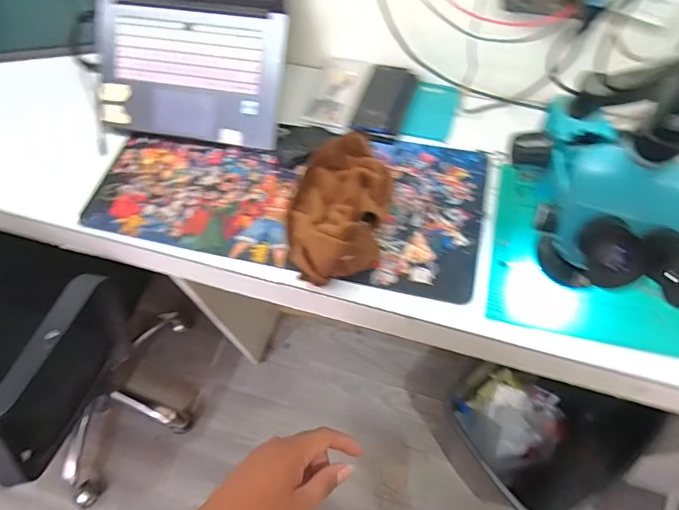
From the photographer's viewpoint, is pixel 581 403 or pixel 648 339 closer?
pixel 648 339

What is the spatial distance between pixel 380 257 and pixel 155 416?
3.207 ft

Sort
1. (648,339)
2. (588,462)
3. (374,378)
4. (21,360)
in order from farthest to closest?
(374,378) → (588,462) → (21,360) → (648,339)

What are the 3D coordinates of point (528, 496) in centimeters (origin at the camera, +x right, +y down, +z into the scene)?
(47.8, 61.1, 113.3)

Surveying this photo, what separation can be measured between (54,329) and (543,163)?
81.1cm

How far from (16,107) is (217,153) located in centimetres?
55.2

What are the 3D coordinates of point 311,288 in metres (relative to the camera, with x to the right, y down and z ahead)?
(-0.044, 0.053, 0.700)

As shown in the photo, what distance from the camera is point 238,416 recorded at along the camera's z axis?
4.571 feet

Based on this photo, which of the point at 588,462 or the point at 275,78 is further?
the point at 588,462

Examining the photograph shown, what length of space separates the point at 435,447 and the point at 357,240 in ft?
2.877

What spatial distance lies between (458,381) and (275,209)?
32.28 inches

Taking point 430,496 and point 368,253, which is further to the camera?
point 430,496

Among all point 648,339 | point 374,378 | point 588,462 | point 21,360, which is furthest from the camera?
point 374,378

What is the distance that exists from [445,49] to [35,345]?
0.832 meters

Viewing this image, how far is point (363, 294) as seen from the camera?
0.690 metres

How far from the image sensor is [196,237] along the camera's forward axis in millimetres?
748

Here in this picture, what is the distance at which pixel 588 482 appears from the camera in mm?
1107

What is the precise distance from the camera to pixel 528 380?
1.209 meters

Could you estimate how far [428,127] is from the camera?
0.819 metres

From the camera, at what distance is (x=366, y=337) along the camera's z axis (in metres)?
1.415

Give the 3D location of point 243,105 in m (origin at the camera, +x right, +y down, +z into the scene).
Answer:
(-0.170, -0.266, 0.795)

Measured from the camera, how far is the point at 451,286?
26.79 inches

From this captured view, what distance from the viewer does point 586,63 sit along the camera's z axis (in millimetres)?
673
